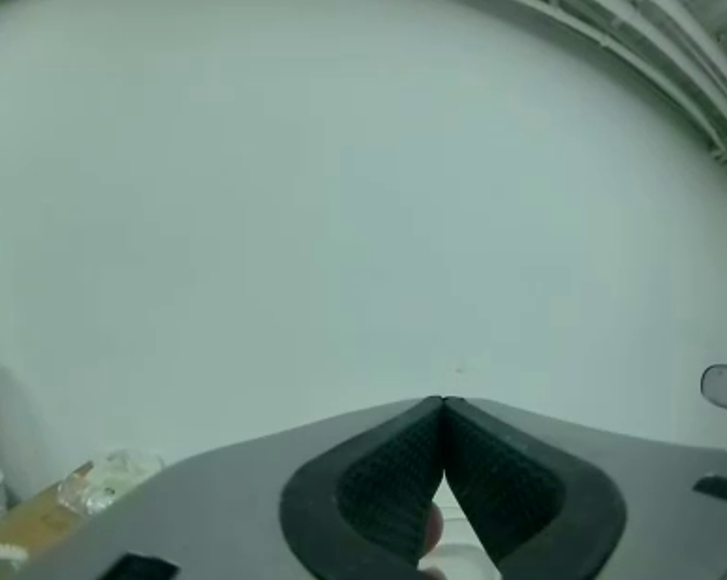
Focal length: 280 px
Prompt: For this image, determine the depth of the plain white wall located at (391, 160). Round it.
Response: Approximately 70 cm

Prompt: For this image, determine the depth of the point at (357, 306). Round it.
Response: Approximately 67 cm

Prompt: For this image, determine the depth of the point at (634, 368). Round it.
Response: Approximately 71 cm

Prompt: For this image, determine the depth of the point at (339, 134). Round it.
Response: Approximately 70 cm

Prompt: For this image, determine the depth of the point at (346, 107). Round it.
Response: Approximately 71 cm

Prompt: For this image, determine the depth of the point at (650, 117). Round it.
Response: Approximately 83 cm

